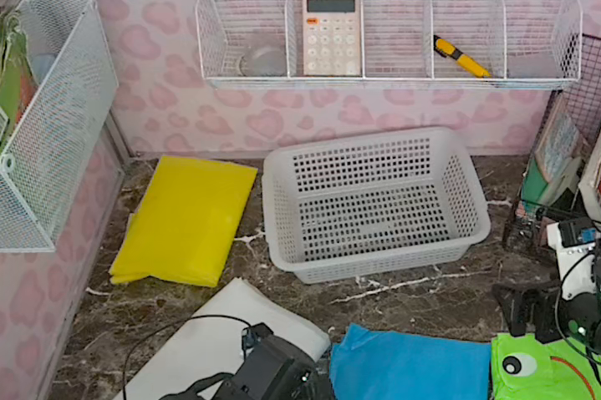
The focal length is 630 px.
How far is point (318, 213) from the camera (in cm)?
113.9
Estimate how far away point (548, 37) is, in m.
1.03
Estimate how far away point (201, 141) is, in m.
1.25
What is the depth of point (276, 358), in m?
0.59
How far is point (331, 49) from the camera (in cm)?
96.1
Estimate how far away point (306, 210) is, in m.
1.15
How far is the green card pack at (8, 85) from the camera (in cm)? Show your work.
Physical size: about 17.9 cm
Edges: (3, 161), (14, 9)
Size in the image = sqrt((14 - 3)^2 + (161 - 9)^2) = 152 px
Depth = focal length * physical size / size in the image = 630 * 17.9 / 152 = 74.2 cm
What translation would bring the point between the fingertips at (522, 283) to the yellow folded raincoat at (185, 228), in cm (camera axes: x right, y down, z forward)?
-54.3, -6.3, 28.2
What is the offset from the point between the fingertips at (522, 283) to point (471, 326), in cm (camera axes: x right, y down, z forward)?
-4.8, 8.9, 15.8
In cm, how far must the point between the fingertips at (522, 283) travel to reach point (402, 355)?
21.6
